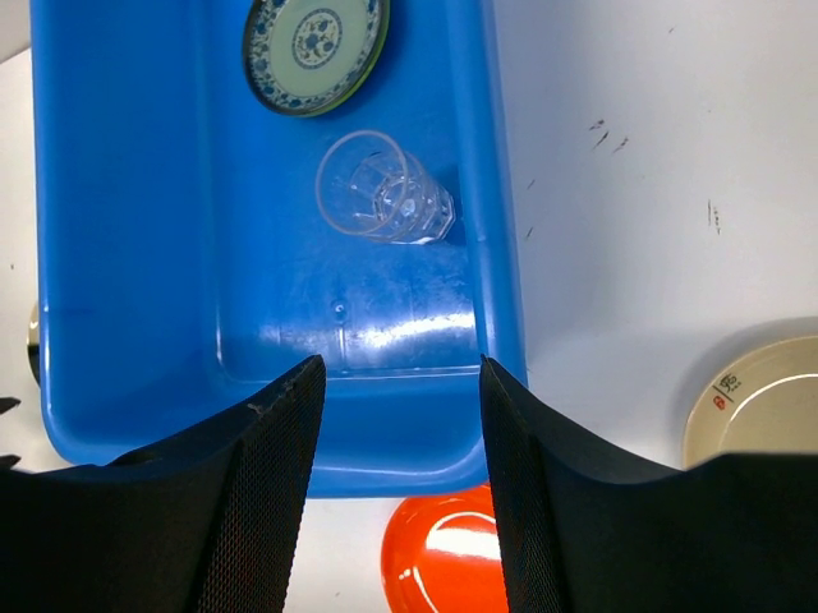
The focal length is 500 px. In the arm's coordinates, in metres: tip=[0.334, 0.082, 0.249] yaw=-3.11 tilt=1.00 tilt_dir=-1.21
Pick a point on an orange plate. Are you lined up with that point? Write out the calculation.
Orange plate: pixel (441, 545)
Spot straight below the gripper: (562, 345)
Error right in the picture ≈ -0.094 m
Error up in the picture ≈ -0.158 m
Picture right, in the arm's axes = (cos(yaw), sin(yaw)) = (cos(-3.11), sin(-3.11)) = (-1.000, -0.032)
Picture up, in the arm's axes = (-sin(yaw), cos(yaw)) = (0.032, -1.000)
Move = error right · picture right + error up · picture up = -0.094 · (-1.000, -0.032) + (-0.158) · (0.032, -1.000) = (0.089, 0.161) m
Goal = tip + move = (0.334, 0.082) + (0.089, 0.161) = (0.423, 0.243) m
Length of the move = √(0.089² + 0.161²) = 0.184 m
Lined up (within 0.02 m)? 0.184 ≥ 0.02, so no
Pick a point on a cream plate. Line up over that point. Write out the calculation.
Cream plate: pixel (759, 405)
Spot straight below the gripper: (562, 345)
Error right in the picture ≈ 0.118 m
Error up in the picture ≈ -0.034 m
Picture right, in the arm's axes = (cos(yaw), sin(yaw)) = (cos(-3.11), sin(-3.11)) = (-1.000, -0.032)
Picture up, in the arm's axes = (-sin(yaw), cos(yaw)) = (0.032, -1.000)
Move = error right · picture right + error up · picture up = 0.118 · (-1.000, -0.032) + (-0.034) · (0.032, -1.000) = (-0.119, 0.030) m
Goal = tip + move = (0.334, 0.082) + (-0.119, 0.030) = (0.215, 0.112) m
Length of the move = √((-0.119)² + 0.030²) = 0.123 m
Lined up before the move (within 0.02 m)? 0.123 ≥ 0.02, so no
